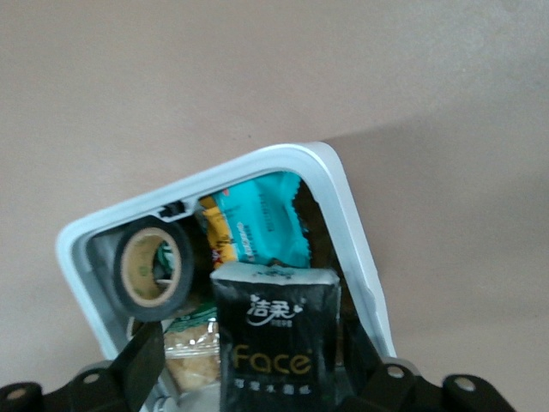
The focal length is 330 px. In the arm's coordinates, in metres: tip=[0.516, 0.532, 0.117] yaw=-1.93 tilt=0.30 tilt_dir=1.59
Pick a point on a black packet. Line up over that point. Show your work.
Black packet: at (274, 344)
Where the gripper would land: (254, 328)
Offset right in the picture ≈ 0.017 m
Offset up in the picture ≈ 0.009 m (measured parallel to the ground, though from here the point appears below the landing spot)
Picture right, in the arm's axes = (cos(yaw), sin(yaw)) = (cos(-1.93), sin(-1.93)) = (-0.352, -0.936)
Picture up, in the arm's axes = (-sin(yaw), cos(yaw)) = (0.936, -0.352)
Move = offset right * picture right + offset up * picture up = 0.017 * (-0.352, -0.936) + 0.009 * (0.936, -0.352) = (0.002, -0.019) m
Target = tip + move = (0.516, 0.532) + (0.002, -0.019) = (0.518, 0.513) m
Distance to move = sqrt(0.002^2 + (-0.019)^2) = 0.019 m
Already lined up (within 0.02 m)? 0.019 < 0.02, so yes
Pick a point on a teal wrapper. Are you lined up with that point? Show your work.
Teal wrapper: at (262, 228)
Where the gripper would land: (254, 328)
Offset right in the picture ≈ 0.006 m
Offset up in the picture ≈ 0.052 m
Picture right, in the arm's axes = (cos(yaw), sin(yaw)) = (cos(-1.93), sin(-1.93)) = (-0.352, -0.936)
Picture up, in the arm's axes = (-sin(yaw), cos(yaw)) = (0.936, -0.352)
Move = offset right * picture right + offset up * picture up = 0.006 * (-0.352, -0.936) + 0.052 * (0.936, -0.352) = (0.047, -0.024) m
Target = tip + move = (0.516, 0.532) + (0.047, -0.024) = (0.563, 0.508) m
Distance to move = sqrt(0.047^2 + (-0.024)^2) = 0.053 m
Lined up (within 0.02 m)? 0.053 >= 0.02, so no
